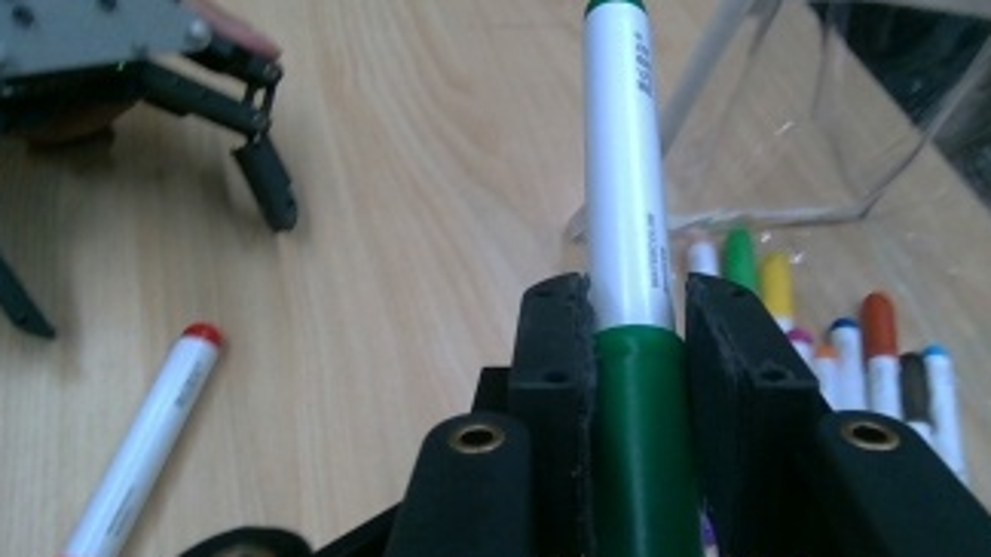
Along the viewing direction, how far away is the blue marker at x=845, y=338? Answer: 0.337 meters
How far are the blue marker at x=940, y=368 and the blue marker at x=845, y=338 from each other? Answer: 0.055 meters
